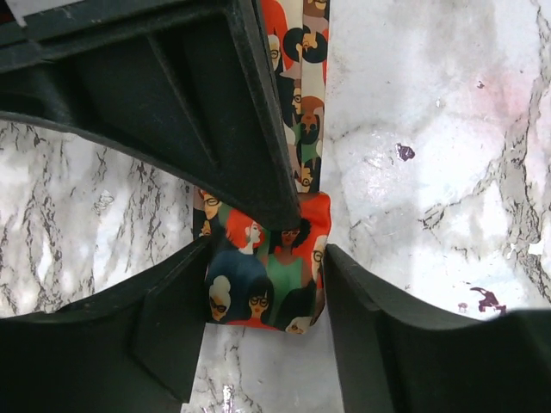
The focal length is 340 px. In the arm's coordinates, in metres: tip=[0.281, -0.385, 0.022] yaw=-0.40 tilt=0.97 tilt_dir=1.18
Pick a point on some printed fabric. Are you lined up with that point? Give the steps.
Printed fabric: pixel (263, 288)
Spot straight below the gripper: (263, 253)
Gap right in the image ≈ 0.002 m
Gap up in the image ≈ -0.011 m
Image right, in the arm's axes = (cos(yaw), sin(yaw)) = (cos(-0.40), sin(-0.40)) = (0.921, -0.389)
Image up, in the arm's axes = (-sin(yaw), cos(yaw)) = (0.389, 0.921)
Move = gap right · image right + gap up · image up = 0.002 · (0.921, -0.389) + (-0.011) · (0.389, 0.921) = (-0.002, -0.011) m
Goal = tip + move = (0.281, -0.385) + (-0.002, -0.011) = (0.279, -0.396) m
Length of the move = √((-0.002)² + (-0.011)²) = 0.011 m
Lined up (within 0.02 m)? 0.011 < 0.02, so yes
